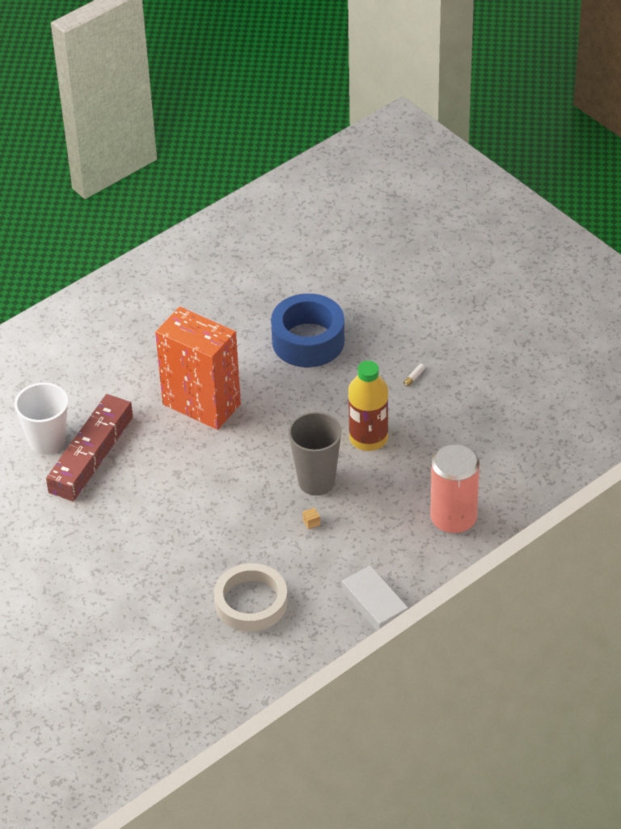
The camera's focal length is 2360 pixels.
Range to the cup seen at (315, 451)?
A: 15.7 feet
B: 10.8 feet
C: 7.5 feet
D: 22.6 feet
B
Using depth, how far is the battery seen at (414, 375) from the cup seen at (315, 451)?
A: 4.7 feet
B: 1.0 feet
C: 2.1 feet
B
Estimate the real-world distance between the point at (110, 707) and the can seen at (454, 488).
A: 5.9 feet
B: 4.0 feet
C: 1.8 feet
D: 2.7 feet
C
